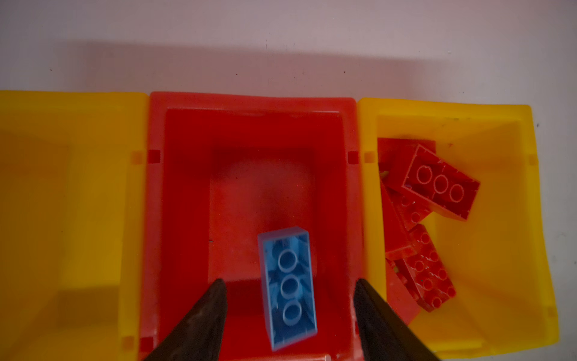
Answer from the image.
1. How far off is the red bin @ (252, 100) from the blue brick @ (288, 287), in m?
Just about 0.114 m.
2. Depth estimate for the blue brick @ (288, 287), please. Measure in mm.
That's 134 mm.
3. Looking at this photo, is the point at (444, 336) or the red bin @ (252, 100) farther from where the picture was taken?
I think the point at (444, 336).
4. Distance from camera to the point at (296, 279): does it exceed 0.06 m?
yep
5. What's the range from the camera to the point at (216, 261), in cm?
Roughly 17.9 cm from the viewpoint.
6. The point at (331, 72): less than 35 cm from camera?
yep
